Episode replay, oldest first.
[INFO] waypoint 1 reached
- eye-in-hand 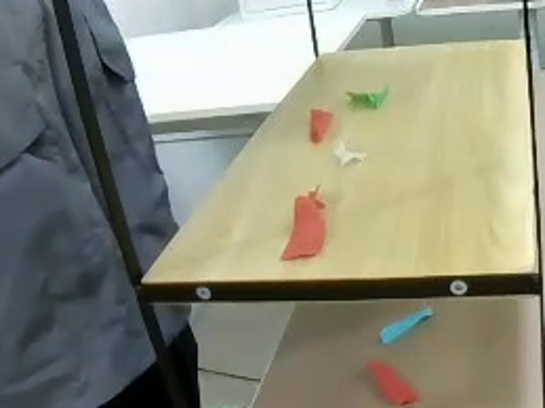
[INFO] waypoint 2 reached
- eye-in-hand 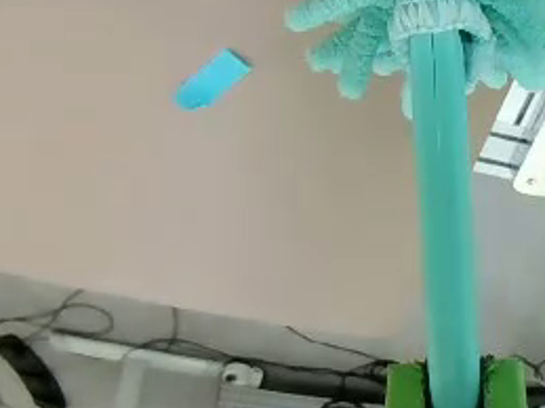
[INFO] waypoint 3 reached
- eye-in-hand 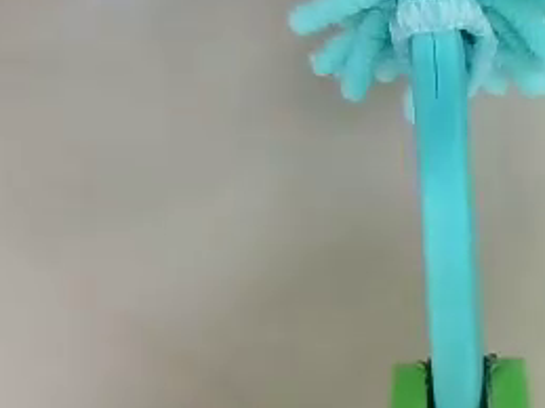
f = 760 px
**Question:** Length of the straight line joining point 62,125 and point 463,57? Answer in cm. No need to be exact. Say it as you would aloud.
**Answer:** Twenty-five centimetres.

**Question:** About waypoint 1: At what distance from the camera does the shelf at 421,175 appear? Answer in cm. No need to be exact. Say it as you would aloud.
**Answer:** Forty-four centimetres.

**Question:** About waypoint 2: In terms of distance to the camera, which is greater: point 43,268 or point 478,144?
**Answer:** Point 43,268.

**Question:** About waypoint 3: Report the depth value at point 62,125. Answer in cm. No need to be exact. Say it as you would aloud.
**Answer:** Thirty-four centimetres.

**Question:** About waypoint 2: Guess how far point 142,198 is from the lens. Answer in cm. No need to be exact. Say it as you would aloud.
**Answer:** Fifty-three centimetres.

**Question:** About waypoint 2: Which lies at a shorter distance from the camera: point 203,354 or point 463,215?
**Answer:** Point 463,215.

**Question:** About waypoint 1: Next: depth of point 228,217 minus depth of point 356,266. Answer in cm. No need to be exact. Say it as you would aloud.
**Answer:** Seven centimetres.

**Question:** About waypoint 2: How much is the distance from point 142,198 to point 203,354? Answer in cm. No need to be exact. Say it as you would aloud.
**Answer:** One hundred fifty-nine centimetres.

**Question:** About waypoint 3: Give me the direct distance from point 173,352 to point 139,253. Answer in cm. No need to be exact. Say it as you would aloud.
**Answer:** Five centimetres.

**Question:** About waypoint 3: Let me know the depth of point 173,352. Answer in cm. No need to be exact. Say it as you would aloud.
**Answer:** Thirty-six centimetres.

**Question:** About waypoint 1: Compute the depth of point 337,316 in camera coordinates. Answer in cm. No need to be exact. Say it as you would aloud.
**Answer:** Sixty-one centimetres.

